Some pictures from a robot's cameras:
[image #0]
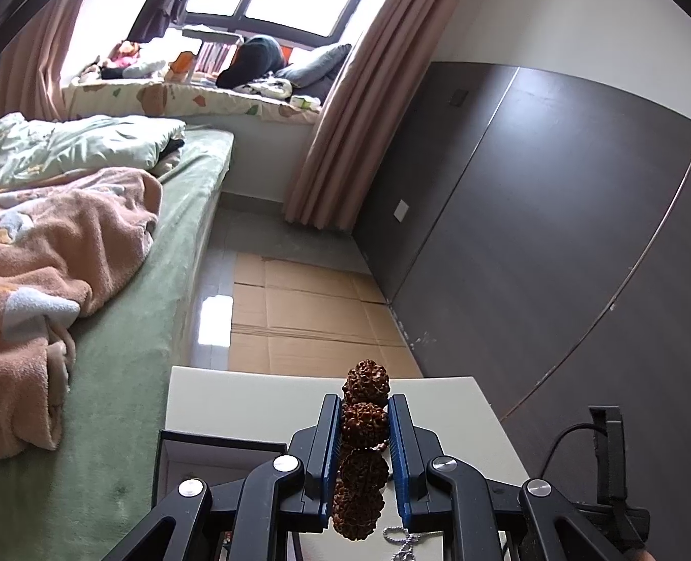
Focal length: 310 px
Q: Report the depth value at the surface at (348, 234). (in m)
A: 1.93
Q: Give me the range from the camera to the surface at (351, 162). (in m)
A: 1.56
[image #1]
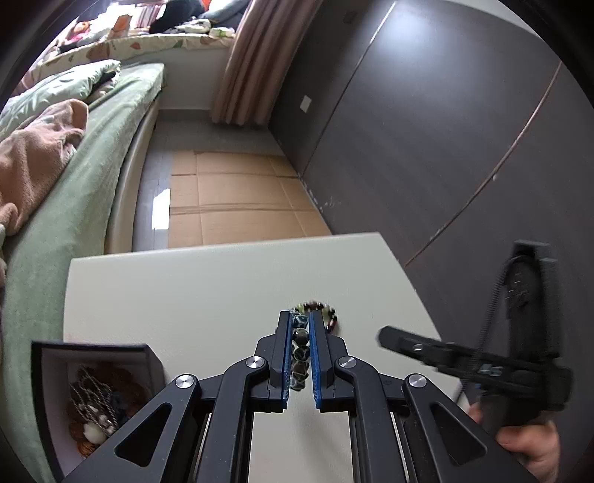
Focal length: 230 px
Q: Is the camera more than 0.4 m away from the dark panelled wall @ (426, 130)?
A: Yes
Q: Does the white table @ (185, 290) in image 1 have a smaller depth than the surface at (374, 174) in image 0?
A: Yes
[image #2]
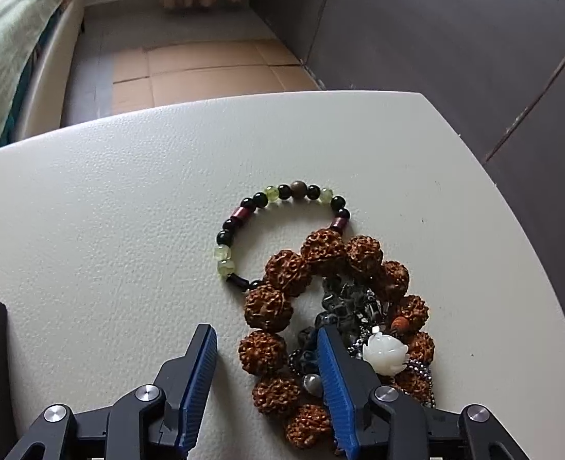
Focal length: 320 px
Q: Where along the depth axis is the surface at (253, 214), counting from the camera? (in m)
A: 0.16
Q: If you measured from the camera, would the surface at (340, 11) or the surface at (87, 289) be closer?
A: surface at (87, 289)
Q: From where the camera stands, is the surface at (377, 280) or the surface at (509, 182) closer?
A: surface at (377, 280)
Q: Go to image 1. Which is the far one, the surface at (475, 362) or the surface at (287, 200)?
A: surface at (287, 200)
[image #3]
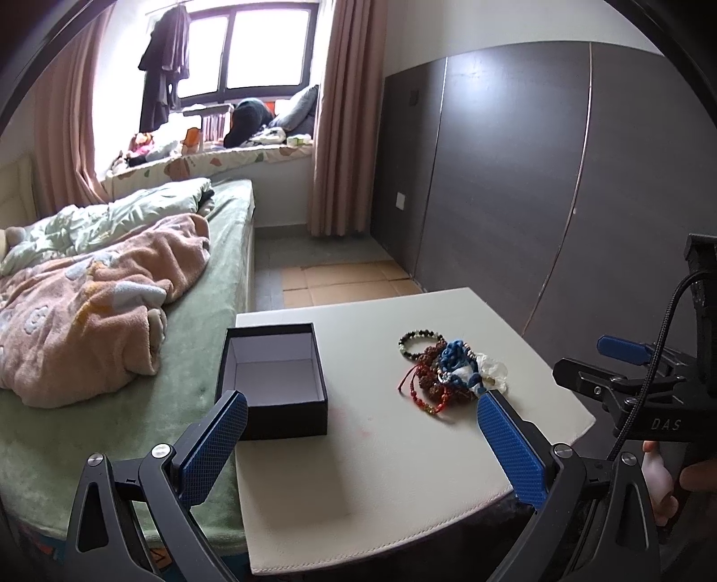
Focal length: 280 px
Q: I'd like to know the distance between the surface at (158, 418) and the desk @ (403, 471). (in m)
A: 0.28
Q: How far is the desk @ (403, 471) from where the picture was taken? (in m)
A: 0.24
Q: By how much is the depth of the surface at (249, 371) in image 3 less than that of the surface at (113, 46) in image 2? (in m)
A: 0.67
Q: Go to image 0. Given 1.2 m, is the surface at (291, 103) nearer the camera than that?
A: No
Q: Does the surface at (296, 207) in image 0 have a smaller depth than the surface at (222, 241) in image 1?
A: No
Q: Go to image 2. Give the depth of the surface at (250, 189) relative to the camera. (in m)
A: 0.17
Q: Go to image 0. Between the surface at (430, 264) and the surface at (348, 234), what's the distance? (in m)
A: 0.83
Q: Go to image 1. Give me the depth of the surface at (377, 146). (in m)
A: 0.74
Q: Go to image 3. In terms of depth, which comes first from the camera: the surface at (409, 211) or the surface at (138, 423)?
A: surface at (138, 423)
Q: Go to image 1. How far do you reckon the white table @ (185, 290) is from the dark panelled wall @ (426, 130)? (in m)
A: 0.76
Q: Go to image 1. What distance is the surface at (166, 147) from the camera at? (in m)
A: 1.01
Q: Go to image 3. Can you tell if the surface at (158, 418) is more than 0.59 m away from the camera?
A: No
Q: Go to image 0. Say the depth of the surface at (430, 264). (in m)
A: 1.19
